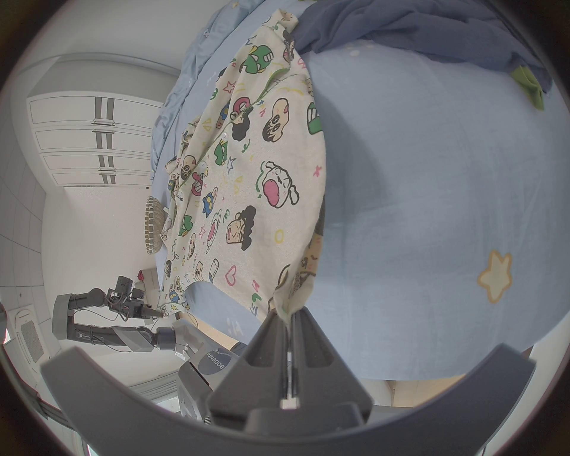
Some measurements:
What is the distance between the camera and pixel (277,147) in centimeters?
13.1
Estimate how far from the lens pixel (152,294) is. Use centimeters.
237.4
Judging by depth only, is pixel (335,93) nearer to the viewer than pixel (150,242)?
Yes
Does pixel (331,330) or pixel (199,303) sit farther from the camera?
pixel (199,303)
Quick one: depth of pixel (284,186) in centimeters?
12.1
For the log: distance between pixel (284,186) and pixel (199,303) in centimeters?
37.7
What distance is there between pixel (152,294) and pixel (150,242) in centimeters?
310.5
